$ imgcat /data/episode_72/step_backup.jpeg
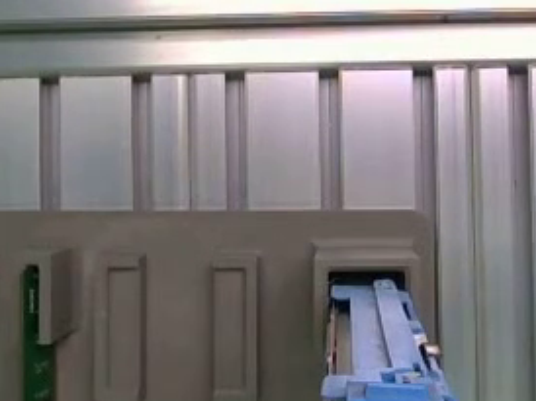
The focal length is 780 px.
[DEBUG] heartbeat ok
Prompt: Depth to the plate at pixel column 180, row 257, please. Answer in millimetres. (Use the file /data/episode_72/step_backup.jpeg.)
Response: 324

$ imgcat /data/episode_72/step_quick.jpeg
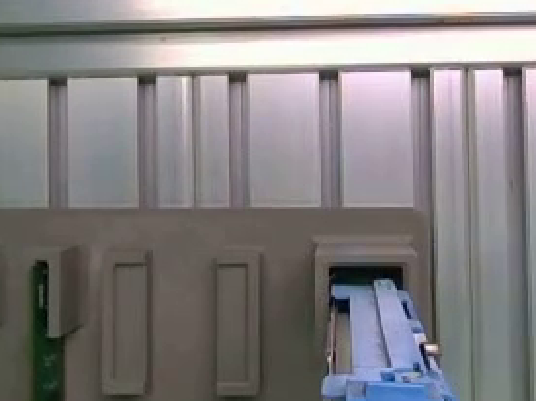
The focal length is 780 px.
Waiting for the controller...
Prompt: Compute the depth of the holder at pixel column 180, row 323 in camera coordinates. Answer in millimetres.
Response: 335

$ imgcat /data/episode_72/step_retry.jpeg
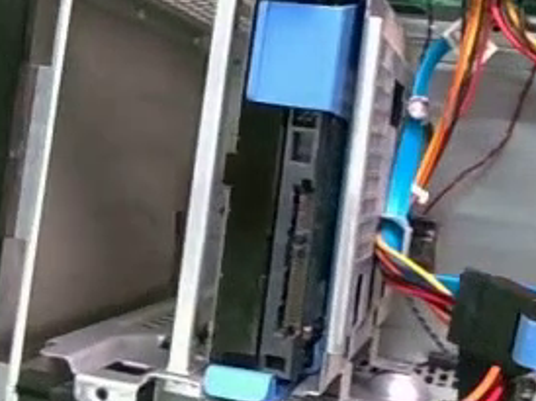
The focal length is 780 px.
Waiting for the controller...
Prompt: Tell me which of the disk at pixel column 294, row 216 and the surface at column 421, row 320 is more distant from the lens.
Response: surface at column 421, row 320

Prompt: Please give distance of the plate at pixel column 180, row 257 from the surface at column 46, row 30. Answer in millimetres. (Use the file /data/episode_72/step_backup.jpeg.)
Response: 113

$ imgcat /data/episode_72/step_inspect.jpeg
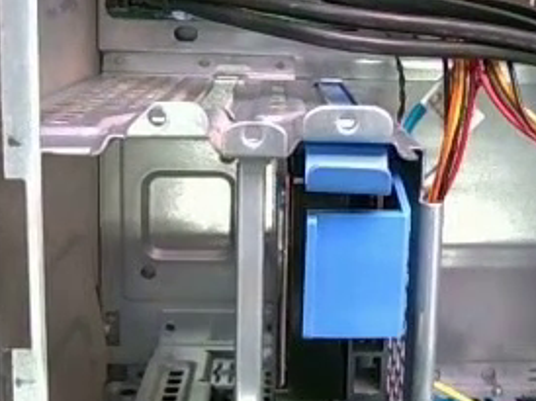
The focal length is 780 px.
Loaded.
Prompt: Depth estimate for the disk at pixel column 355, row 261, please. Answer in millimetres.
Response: 157

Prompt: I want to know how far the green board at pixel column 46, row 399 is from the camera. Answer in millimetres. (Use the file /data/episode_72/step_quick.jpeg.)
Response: 328

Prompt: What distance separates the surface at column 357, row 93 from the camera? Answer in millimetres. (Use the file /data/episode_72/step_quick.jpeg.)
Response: 331

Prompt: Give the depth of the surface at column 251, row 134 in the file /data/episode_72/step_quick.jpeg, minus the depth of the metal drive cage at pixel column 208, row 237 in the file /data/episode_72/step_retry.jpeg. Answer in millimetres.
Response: 131

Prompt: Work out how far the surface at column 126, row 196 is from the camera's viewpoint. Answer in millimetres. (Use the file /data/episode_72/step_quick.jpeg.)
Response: 343

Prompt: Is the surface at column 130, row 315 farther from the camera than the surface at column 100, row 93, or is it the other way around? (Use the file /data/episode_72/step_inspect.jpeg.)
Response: surface at column 130, row 315

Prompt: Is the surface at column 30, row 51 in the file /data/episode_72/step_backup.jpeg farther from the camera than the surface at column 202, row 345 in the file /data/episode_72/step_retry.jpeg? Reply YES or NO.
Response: YES.

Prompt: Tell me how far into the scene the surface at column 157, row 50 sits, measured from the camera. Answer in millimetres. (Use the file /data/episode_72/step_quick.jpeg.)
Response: 337

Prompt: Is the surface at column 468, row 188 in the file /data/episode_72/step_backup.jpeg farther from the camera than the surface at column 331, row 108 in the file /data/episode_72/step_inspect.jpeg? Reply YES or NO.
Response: YES.

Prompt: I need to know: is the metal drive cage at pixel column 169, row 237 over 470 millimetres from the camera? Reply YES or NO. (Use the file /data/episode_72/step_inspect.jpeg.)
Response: NO.

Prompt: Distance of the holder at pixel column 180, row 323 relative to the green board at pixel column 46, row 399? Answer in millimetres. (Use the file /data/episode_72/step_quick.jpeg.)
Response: 60

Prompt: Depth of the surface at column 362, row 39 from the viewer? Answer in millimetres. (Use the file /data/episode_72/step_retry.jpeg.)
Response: 200

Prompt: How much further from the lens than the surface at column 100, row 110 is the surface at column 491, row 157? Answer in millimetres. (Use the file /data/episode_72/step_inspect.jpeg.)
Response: 125

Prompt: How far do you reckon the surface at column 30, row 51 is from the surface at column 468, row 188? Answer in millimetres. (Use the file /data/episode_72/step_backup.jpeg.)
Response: 194

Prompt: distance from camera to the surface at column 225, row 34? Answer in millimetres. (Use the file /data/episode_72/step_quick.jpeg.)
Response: 335

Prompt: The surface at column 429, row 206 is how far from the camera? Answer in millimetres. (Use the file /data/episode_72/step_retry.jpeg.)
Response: 331

